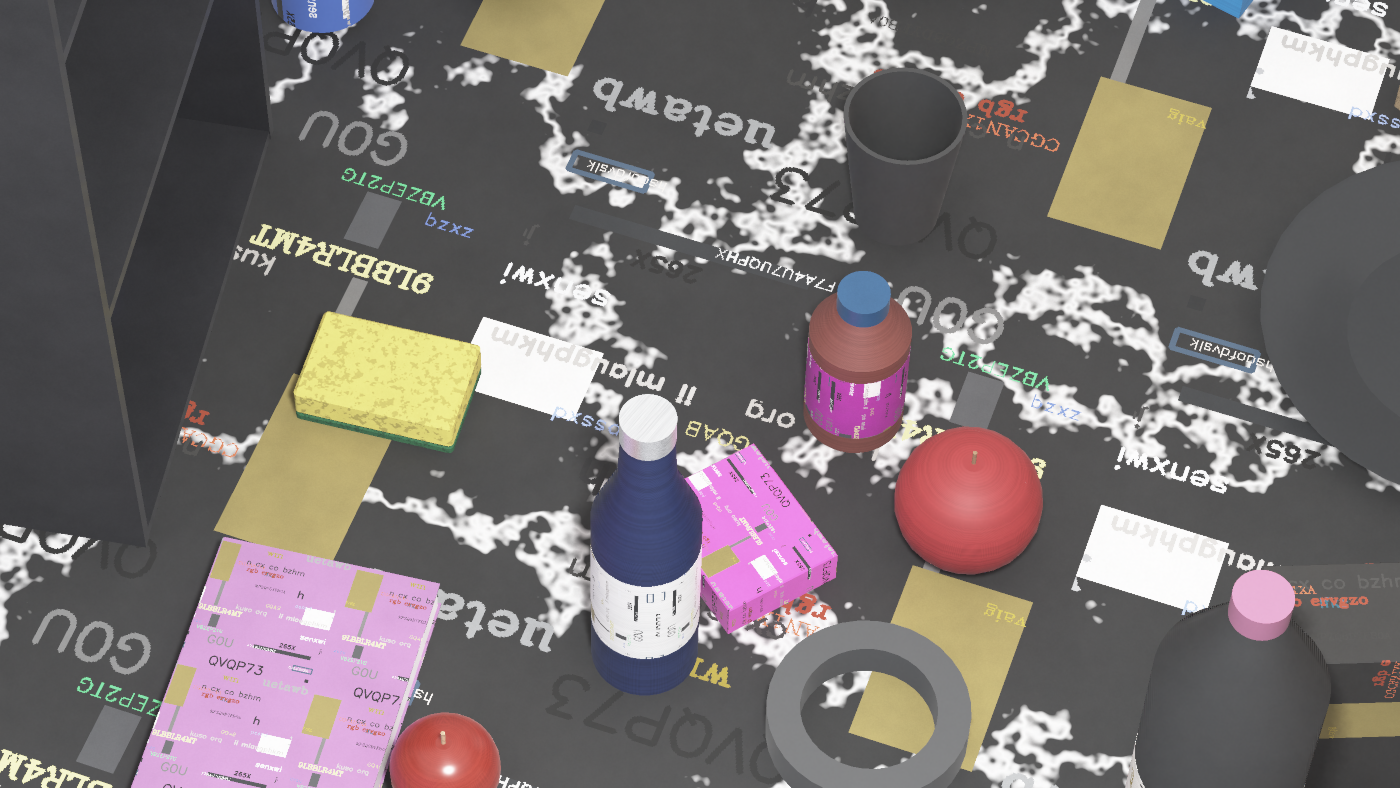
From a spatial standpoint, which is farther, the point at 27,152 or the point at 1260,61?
the point at 1260,61

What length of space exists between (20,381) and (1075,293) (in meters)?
0.638

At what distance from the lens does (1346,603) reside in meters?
2.032

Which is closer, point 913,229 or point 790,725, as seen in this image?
point 790,725

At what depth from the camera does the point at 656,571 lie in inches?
82.00

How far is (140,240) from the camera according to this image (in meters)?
2.352

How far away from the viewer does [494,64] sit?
2443mm

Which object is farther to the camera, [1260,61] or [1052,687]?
[1260,61]

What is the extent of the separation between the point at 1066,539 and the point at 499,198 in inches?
16.14

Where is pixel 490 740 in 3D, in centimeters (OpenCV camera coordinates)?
(-11.3, 18.7, 212.3)

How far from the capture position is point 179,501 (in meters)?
2.256

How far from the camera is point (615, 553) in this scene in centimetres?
207.7

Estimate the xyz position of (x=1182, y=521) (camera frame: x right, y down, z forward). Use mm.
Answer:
(278, 73, 2262)

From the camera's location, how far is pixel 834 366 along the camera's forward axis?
7.281 ft

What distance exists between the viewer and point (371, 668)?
2.170 meters

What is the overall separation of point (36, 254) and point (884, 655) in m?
0.521

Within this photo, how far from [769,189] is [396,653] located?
40.4 cm

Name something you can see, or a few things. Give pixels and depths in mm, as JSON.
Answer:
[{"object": "bottle", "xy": [857, 365], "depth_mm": 2215}]
